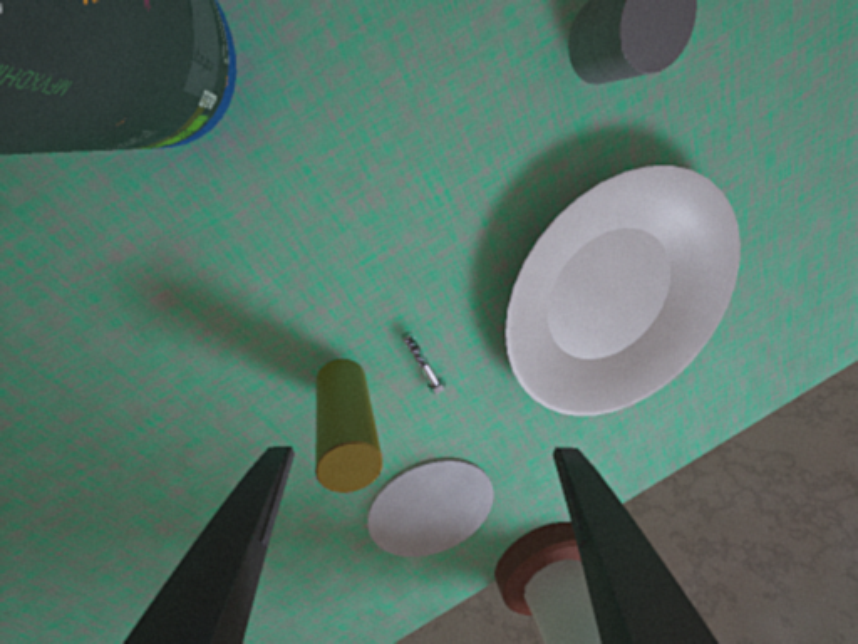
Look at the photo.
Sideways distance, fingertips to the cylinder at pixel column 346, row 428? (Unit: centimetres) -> Left 3.2 cm
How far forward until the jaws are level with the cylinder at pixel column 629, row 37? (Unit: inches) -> 4.2 in
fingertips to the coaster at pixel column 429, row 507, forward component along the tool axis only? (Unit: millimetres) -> 55 mm
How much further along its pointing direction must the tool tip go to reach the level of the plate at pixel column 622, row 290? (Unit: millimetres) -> 119 mm
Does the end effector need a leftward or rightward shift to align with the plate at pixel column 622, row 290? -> Right
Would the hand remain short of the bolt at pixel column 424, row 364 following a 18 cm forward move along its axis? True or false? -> False
